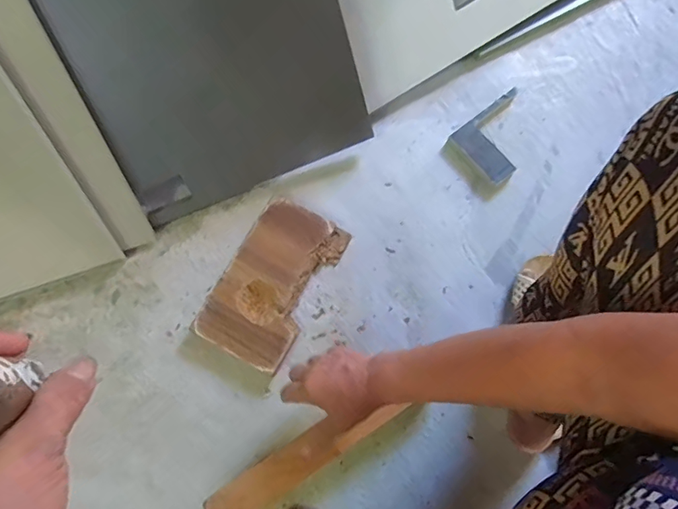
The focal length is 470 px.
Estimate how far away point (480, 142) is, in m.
0.674
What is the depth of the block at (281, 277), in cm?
63.0
